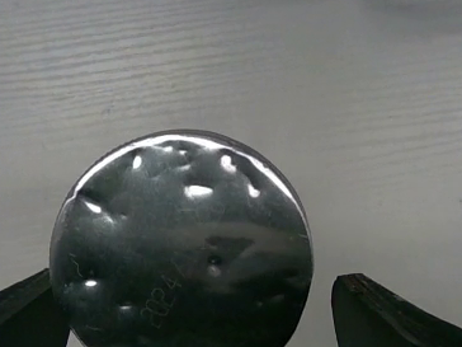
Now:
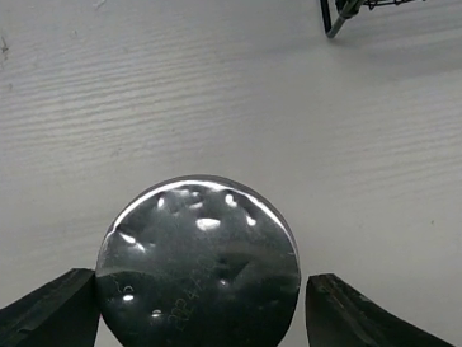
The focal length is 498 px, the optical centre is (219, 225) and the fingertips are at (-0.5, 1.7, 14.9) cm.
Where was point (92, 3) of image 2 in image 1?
out of view
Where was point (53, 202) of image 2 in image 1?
[35, 164]
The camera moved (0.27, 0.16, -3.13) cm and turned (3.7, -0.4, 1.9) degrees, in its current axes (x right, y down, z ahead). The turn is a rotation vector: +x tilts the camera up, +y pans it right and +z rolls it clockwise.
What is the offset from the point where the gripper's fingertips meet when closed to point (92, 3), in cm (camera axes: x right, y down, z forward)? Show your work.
In image 1: out of view, so can't triangulate
Depth ~ 27.9 cm
Right of the camera ~ -7.2 cm
Down from the camera ~ -12.6 cm
From the fingertips = (right, down, depth) - fingertips = (-7.2, -12.6, 27.9) - (-0.5, 1.7, 14.9) = (-6.7, -14.3, 13.0) cm
Between the fingers? no
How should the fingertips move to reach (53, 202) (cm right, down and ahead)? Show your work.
In image 1: (35, 164)
Lens distortion: small, but the shift is too small to rely on once the turn is undone
Depth ~ 28.3 cm
Right of the camera = (x - centre x) * depth / focal length = (53 - 219) * 28.3 / 498 = -9.4 cm
Down from the camera = (y - centre y) * depth / focal length = (202 - 225) * 28.3 / 498 = -1.3 cm
From the fingertips = (right, down, depth) - fingertips = (-9.4, -1.3, 28.3) - (-0.5, 1.7, 14.9) = (-8.9, -3.0, 13.4) cm
Between the fingers? no
